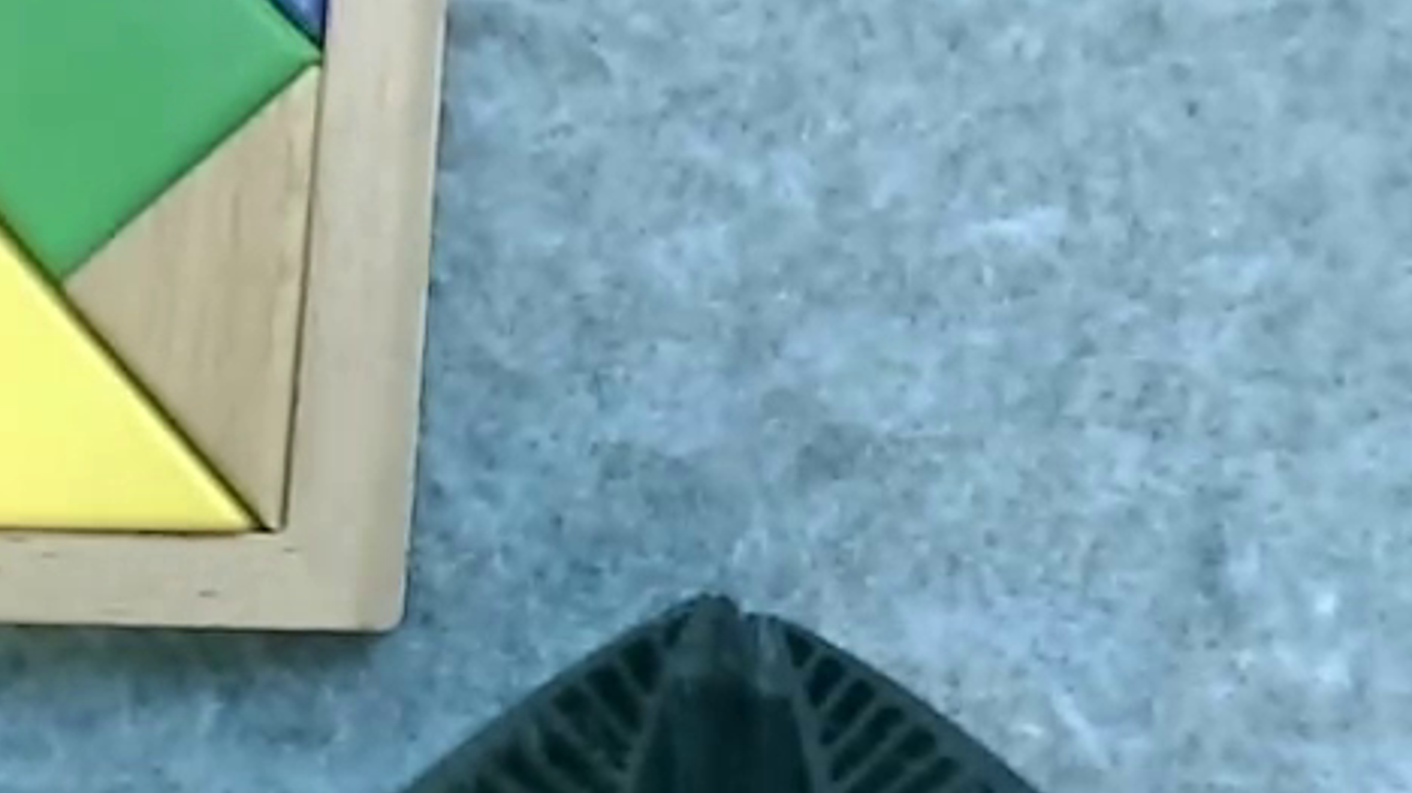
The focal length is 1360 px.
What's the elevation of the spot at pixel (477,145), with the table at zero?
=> 0.0 cm
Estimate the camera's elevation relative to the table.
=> 14.0 cm
